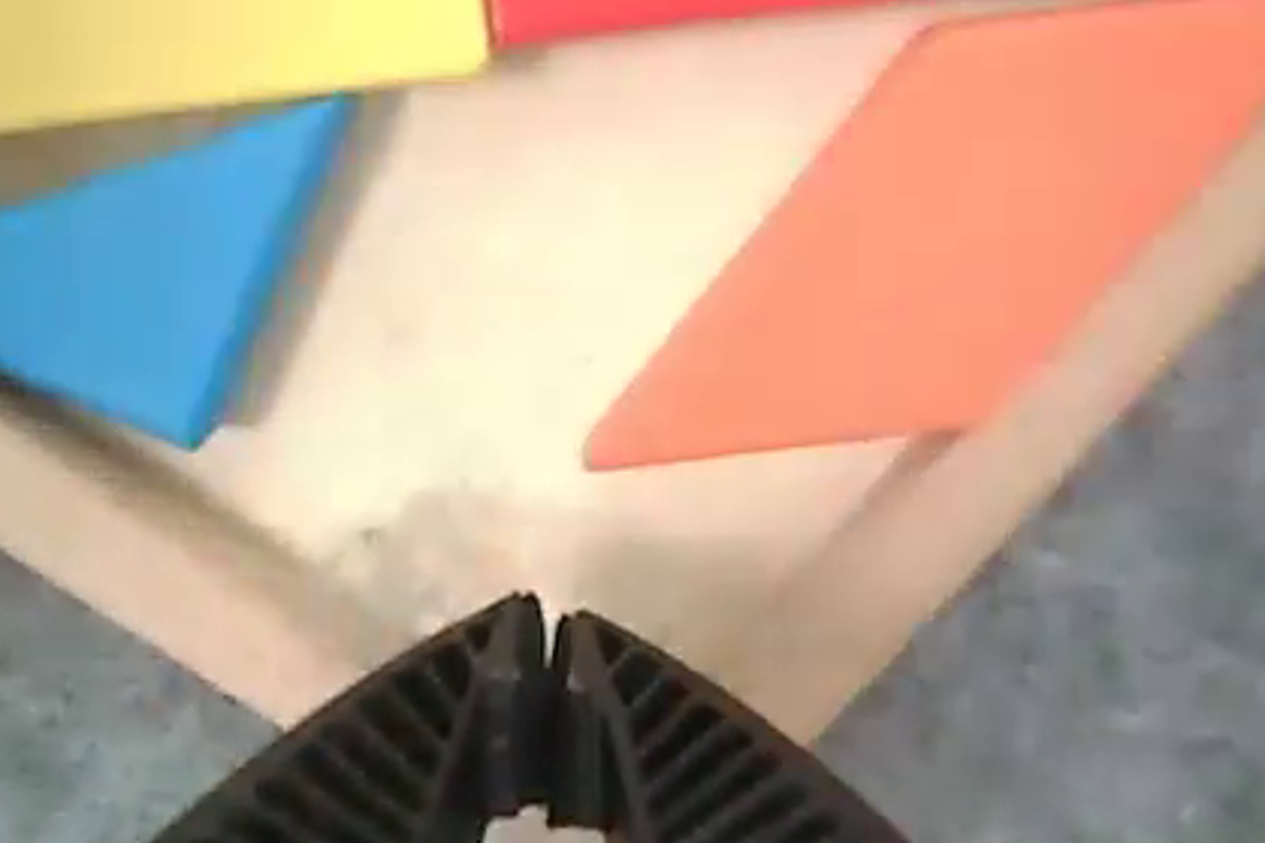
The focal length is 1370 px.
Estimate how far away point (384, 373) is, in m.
0.13
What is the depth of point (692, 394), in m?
0.13
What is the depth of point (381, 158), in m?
0.13
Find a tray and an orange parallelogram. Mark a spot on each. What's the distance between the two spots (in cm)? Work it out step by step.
Tray: pixel (22, 503), depth ≈ 13.0 cm
Orange parallelogram: pixel (985, 219), depth ≈ 12.6 cm
Gap across the image ≈ 9.4 cm
Depth gap = 13.0 - 12.6 = 0.4 cm
Distance = √(gap across the image² + depth gap²) = √(9.4² + 0.4²) = 9.4 cm
